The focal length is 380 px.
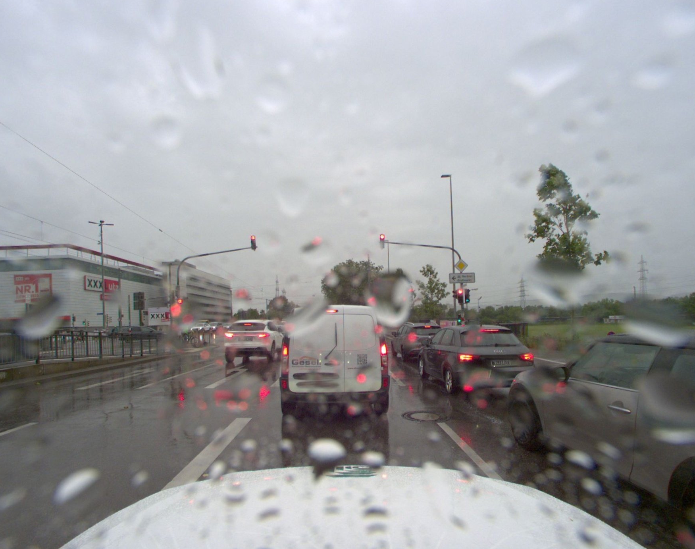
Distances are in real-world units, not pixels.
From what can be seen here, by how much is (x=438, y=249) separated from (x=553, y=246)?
7.27 metres

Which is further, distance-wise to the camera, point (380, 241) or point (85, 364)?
point (380, 241)

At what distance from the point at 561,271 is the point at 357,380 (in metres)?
14.2

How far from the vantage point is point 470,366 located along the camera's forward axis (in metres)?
7.32

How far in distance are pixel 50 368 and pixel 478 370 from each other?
37.7 feet

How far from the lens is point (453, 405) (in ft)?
23.4

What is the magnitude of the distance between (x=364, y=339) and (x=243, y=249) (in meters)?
18.8

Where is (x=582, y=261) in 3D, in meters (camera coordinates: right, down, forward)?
(10.27, -0.51, 17.18)

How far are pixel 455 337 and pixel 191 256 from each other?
19.7 metres

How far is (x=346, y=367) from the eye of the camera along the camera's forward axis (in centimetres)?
577

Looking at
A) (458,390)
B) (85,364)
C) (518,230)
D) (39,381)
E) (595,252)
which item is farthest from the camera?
(518,230)

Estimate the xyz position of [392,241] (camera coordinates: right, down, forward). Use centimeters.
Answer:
(278, -192, 2394)

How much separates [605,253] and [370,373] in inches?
560

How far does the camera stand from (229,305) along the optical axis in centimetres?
1431

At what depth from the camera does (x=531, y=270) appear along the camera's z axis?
873 inches

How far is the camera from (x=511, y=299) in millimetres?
22513

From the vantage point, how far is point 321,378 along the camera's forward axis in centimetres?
567

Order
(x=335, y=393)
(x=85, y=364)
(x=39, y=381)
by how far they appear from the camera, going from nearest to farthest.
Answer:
(x=335, y=393)
(x=39, y=381)
(x=85, y=364)

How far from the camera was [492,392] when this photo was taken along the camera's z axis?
7054mm

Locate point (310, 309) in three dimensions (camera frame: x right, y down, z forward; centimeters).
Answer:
(-58, 55, 593)

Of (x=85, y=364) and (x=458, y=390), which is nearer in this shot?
(x=458, y=390)

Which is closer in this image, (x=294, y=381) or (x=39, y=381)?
(x=294, y=381)

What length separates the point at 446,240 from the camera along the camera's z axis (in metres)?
23.5
